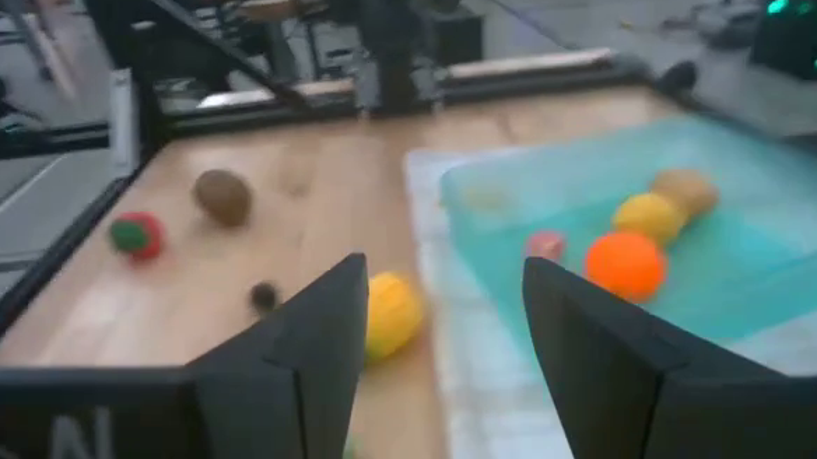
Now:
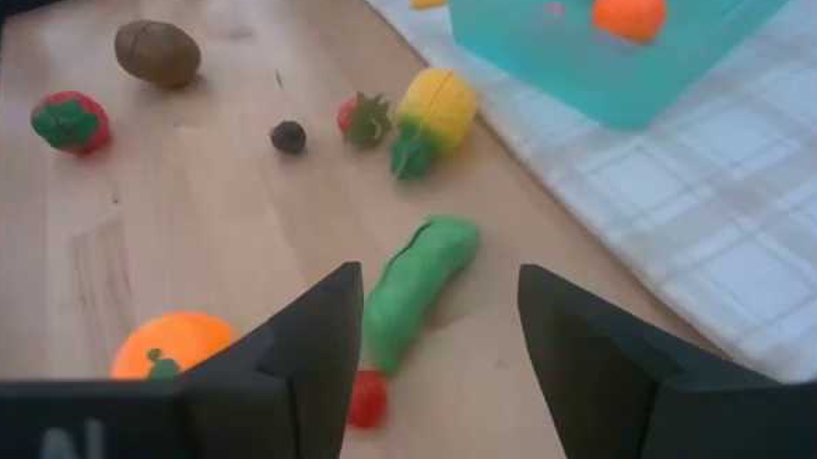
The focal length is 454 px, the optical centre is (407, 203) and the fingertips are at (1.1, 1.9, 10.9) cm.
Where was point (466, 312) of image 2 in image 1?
out of view
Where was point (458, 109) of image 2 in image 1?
[391, 323]
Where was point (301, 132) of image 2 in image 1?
[271, 298]
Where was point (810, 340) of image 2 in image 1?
out of view
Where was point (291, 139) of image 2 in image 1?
[261, 301]
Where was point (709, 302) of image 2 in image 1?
out of view
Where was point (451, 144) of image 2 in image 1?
[380, 355]
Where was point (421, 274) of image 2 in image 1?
out of view
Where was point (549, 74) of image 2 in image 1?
[510, 308]
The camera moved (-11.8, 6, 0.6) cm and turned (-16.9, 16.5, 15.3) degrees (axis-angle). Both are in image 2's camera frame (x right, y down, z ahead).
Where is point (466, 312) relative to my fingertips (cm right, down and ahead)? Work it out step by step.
In image 1: out of view, so can't triangulate
Estimated depth ≈ 23.5 cm
Right of the camera = (x − centre x) × depth ÷ focal length = (466 − 407) × 23.5 ÷ 454 = 3.1 cm
Down from the camera = (y − centre y) × depth ÷ focal length = (312 − 203) × 23.5 ÷ 454 = 5.6 cm
From the fingertips = (right, down, depth) − fingertips = (3.1, 5.6, 23.5) − (1.1, 1.9, 10.9) = (2.0, 3.7, 12.6) cm
Between the fingers? no
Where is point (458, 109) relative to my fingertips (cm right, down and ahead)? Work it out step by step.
In image 1: (391, 323)
Lens distortion: small
With the camera's turn undone = (391, 323) rotated by (16.9, -16.5, -15.3) degrees = (274, 207)
Shift in x = 274 − 458 = -184 px
Pixels from centre = 274 − 407 = -133 px
Depth = (focal length × move right − pixels from centre × move ahead) ÷ shift = (454 × (-11.8) − (-133) × 0.6) ÷ (-184) = (-5357.2 − (-79.8)) ÷ (-184) = -5277.4 ÷ (-184) = 28.7 cm
Right of the camera = (x − centre x) × depth ÷ focal length = (458 − 407) × 28.7 ÷ 454 = 3.2 cm
Down from the camera = (y − centre y) × depth ÷ focal length = (109 − 203) × 28.7 ÷ 454 = -5.9 cm
From the fingertips = (right, down, depth) − fingertips = (3.2, -5.9, 28.7) − (1.1, 1.9, 10.9) = (2.1, -7.8, 17.8) cm
Between the fingers? no
